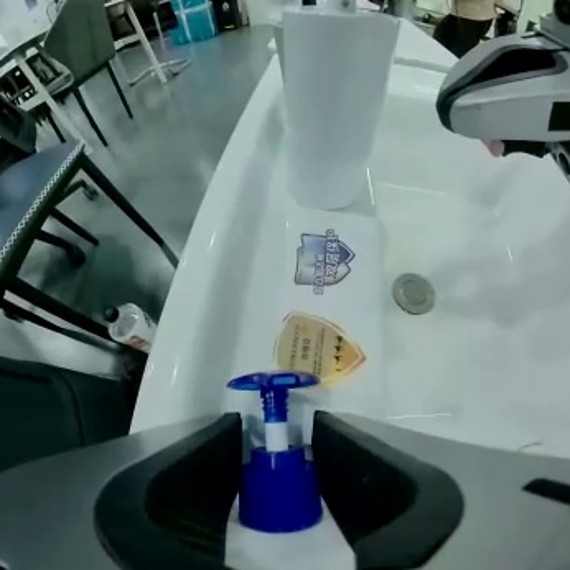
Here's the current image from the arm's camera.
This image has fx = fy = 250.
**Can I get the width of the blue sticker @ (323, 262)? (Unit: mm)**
Probably around 33 mm.

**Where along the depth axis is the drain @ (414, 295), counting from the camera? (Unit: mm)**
The depth is 284 mm.

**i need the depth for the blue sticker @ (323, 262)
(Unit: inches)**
Roughly 5.8 in.

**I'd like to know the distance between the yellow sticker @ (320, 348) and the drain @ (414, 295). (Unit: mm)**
Approximately 219 mm.

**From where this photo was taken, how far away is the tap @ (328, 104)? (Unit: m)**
0.101 m.

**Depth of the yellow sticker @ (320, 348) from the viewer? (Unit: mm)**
Roughly 128 mm from the viewpoint.

